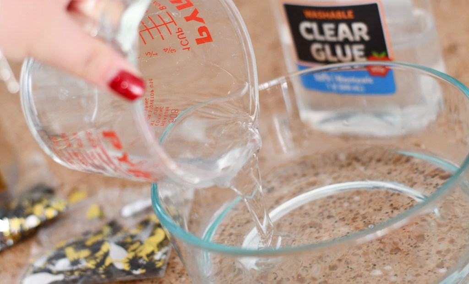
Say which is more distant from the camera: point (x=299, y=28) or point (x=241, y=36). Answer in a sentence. When point (x=299, y=28) and point (x=241, y=36) are compared by camera distance, the farther is point (x=299, y=28).
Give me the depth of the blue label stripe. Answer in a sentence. In camera coordinates, the blue label stripe has a depth of 565 millimeters.
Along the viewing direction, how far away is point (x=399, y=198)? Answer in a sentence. From the lens, point (x=399, y=198) is about 508 millimeters away.
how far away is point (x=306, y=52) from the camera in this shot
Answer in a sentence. In camera coordinates, point (x=306, y=52) has a depth of 585 millimeters.
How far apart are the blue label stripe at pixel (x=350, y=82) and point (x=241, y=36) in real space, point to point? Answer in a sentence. Measured in 3D, the distance from the blue label stripe at pixel (x=350, y=82) to point (x=241, y=36) is 106 millimeters.
